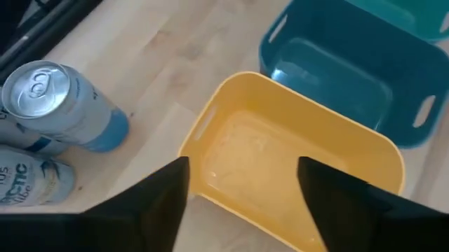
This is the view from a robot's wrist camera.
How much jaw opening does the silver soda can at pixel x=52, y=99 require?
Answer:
about 0.064 m
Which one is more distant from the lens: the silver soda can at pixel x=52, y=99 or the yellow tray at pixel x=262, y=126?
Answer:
the yellow tray
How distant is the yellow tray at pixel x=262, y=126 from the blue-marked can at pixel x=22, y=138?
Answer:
about 0.270 m
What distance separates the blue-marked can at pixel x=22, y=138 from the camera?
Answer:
about 0.229 m
